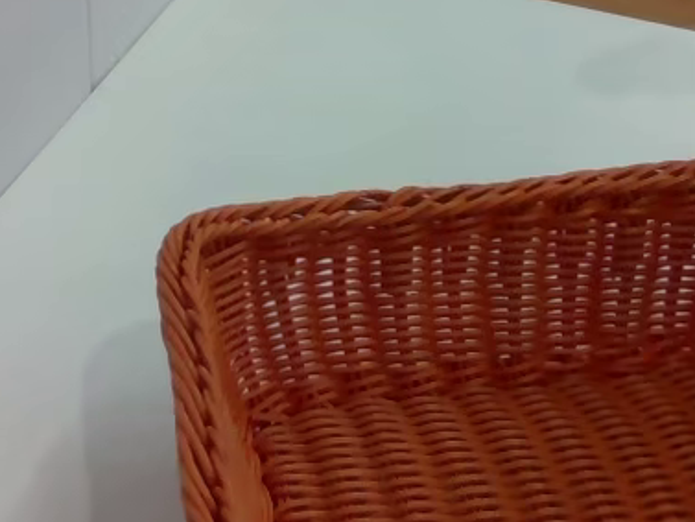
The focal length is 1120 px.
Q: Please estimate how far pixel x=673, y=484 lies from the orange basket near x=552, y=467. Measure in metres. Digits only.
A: 0.045
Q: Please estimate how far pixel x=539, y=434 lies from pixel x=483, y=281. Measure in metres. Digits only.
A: 0.063
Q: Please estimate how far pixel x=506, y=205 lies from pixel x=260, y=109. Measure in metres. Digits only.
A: 0.230
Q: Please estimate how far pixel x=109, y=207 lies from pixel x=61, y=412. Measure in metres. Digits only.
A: 0.131
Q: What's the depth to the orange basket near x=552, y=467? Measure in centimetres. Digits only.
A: 43.4
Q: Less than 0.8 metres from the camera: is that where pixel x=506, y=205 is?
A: Yes.
